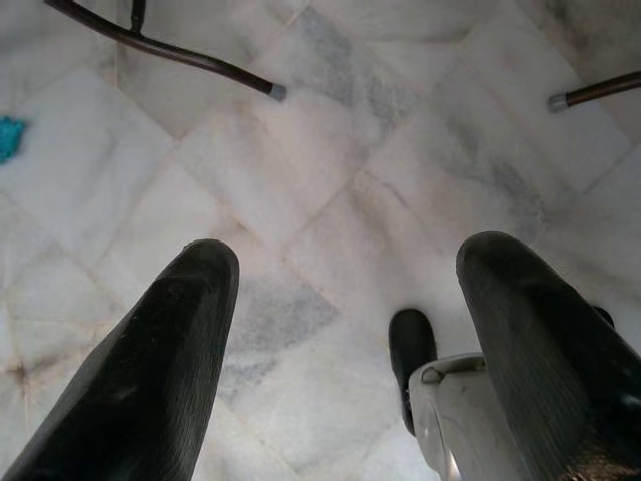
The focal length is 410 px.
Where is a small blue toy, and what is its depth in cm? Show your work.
Location: (12, 129)
Opposite edges: (12, 119), (12, 155)
Apparent size = 155 - 119 = 36 px
True size ≈ 6.7 cm
Depth = focal length × true size / apparent size = 410 × 6.7 / 36 = 76.3 cm
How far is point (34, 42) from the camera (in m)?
0.798
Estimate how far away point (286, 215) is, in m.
0.673
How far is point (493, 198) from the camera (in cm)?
64.2
